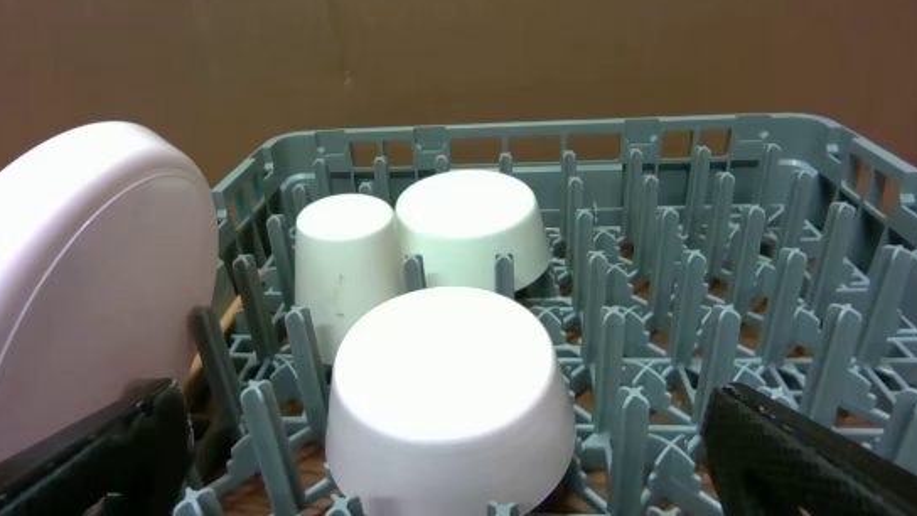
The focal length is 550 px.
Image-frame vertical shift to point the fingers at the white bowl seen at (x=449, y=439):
down
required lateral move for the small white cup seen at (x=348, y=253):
left
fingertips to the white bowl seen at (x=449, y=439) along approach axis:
7.6 centimeters
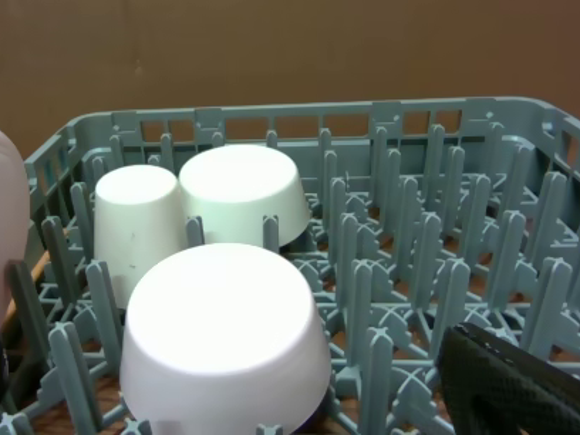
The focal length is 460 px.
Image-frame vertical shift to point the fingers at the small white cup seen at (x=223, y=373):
down
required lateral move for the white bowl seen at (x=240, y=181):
right
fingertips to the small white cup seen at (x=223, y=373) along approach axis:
7.5 centimeters
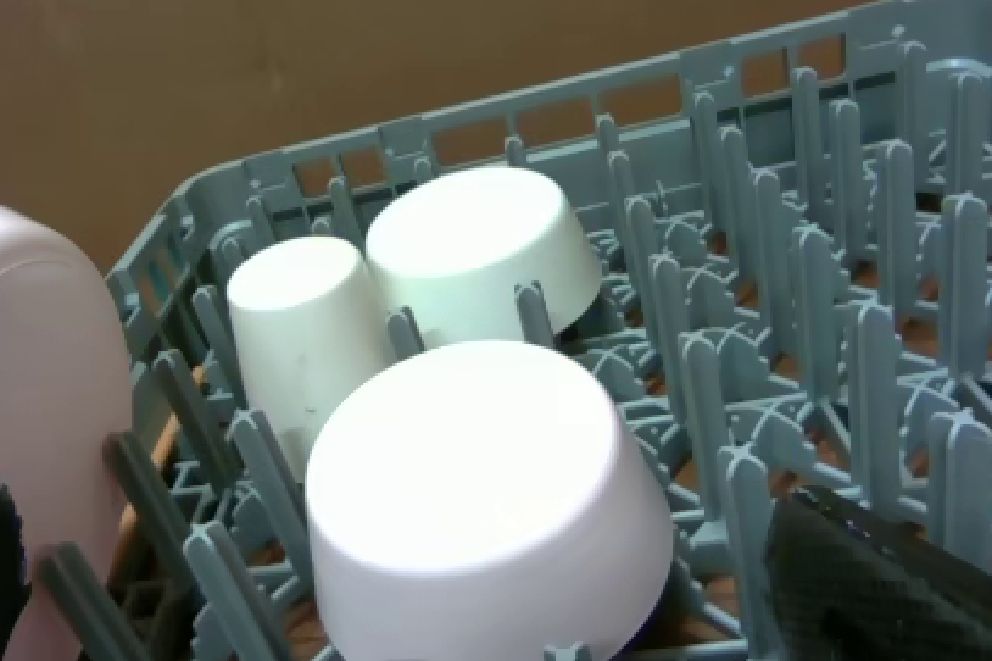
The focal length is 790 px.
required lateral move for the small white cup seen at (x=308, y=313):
left
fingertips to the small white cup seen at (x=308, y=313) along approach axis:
19.2 centimeters
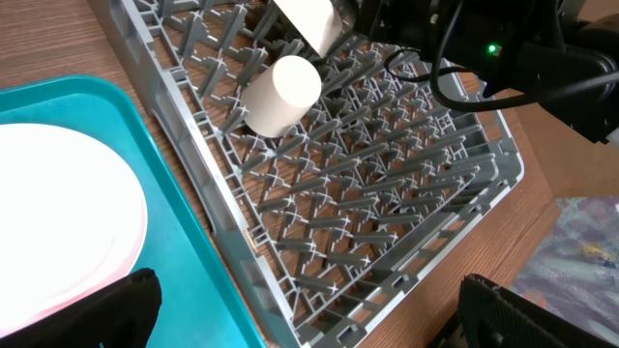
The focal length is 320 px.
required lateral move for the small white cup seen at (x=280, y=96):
left
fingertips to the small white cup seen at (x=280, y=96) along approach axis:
24.8 centimeters
